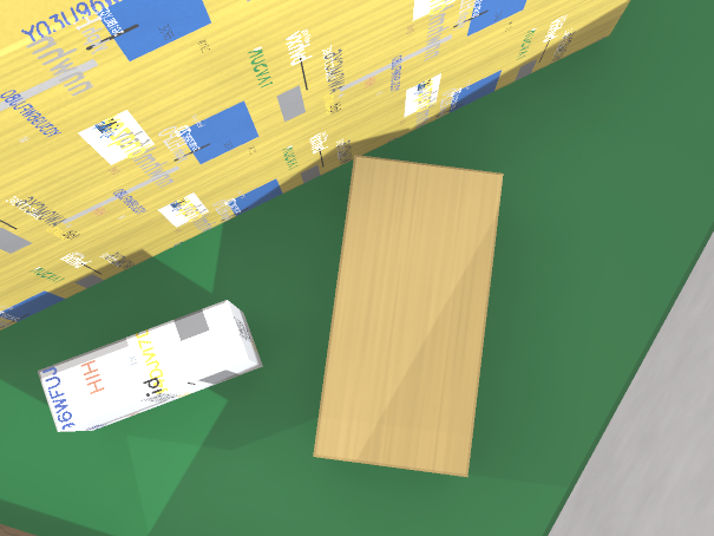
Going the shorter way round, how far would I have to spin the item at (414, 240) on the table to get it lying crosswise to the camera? 82 deg
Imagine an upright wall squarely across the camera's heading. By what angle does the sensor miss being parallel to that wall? 82 deg
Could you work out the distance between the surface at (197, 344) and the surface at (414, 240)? 0.072 m
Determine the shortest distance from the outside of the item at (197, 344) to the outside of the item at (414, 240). 0.022 m
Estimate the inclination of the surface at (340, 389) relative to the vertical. 90 deg
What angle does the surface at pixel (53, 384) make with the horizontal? 0 deg
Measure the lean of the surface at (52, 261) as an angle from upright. 0 deg
